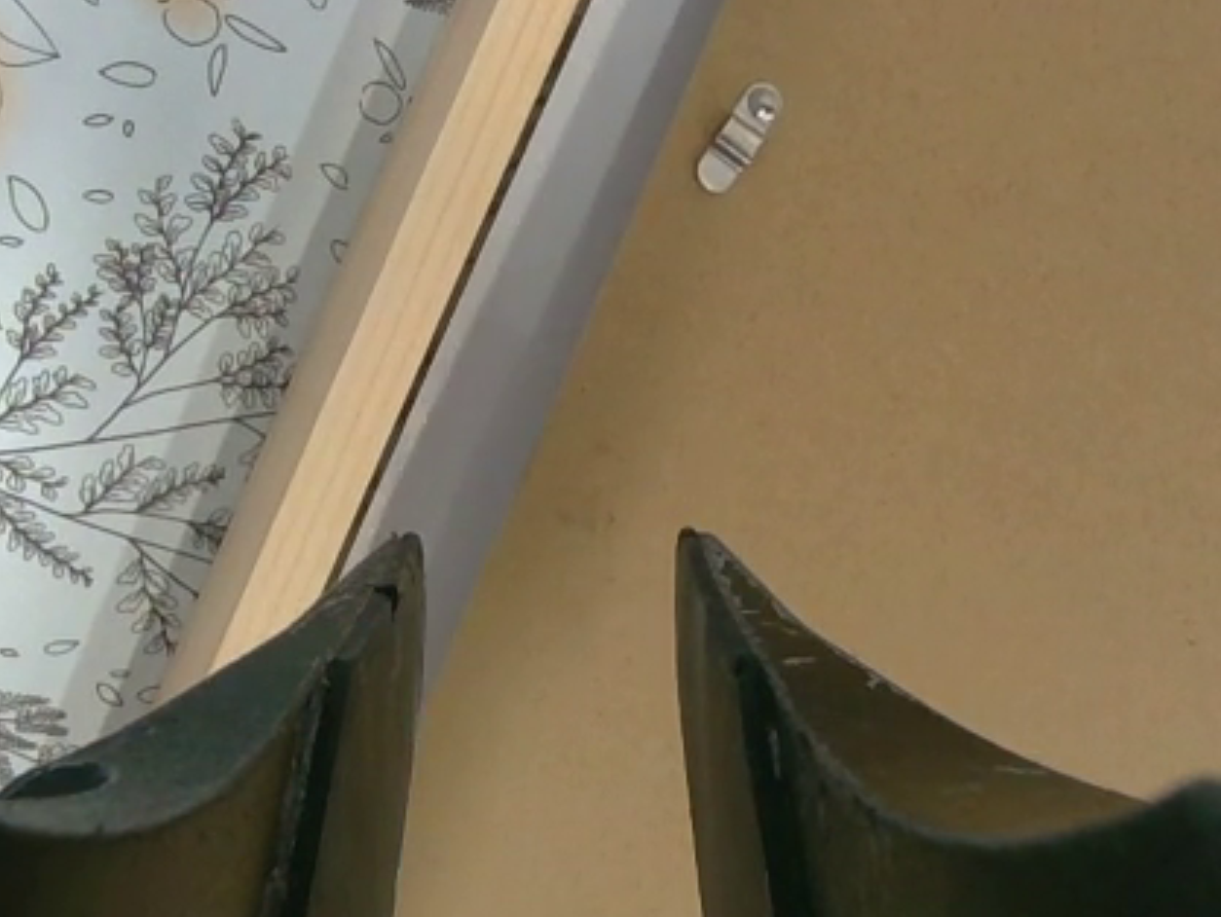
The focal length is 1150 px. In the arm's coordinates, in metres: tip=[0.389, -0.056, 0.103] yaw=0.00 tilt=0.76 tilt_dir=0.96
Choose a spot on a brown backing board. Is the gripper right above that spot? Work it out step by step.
Brown backing board: at (1058, 369)
Spot straight below the gripper: (360, 434)
Error right in the picture ≈ 0.142 m
Error up in the picture ≈ 0.004 m
Picture right, in the arm's axes = (cos(yaw), sin(yaw)) = (cos(0.00), sin(0.00)) = (1.000, 0.000)
Picture up, in the arm's axes = (-sin(yaw), cos(yaw)) = (0.000, 1.000)
Move = error right × picture right + error up × picture up = 0.142 × (1.000, 0.000) + 0.004 × (0.000, 1.000) = (0.142, 0.004) m
New position = tip + move = (0.389, -0.056) + (0.142, 0.004) = (0.531, -0.052) m
Distance to move = √(0.142² + 0.004²) = 0.142 m
Lined up (within 0.02 m)? 0.142 ≥ 0.02, so no
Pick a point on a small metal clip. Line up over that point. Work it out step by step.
Small metal clip: at (740, 135)
Spot straight below the gripper: (360, 434)
Error right in the picture ≈ 0.072 m
Error up in the picture ≈ 0.052 m
Picture right, in the arm's axes = (cos(yaw), sin(yaw)) = (cos(0.00), sin(0.00)) = (1.000, 0.000)
Picture up, in the arm's axes = (-sin(yaw), cos(yaw)) = (0.000, 1.000)
Move = error right × picture right + error up × picture up = 0.072 × (1.000, 0.000) + 0.052 × (0.000, 1.000) = (0.072, 0.052) m
New position = tip + move = (0.389, -0.056) + (0.072, 0.052) = (0.461, -0.004) m
Distance to move = √(0.072² + 0.052²) = 0.089 m
Lined up already (within 0.02 m)? 0.089 ≥ 0.02, so no
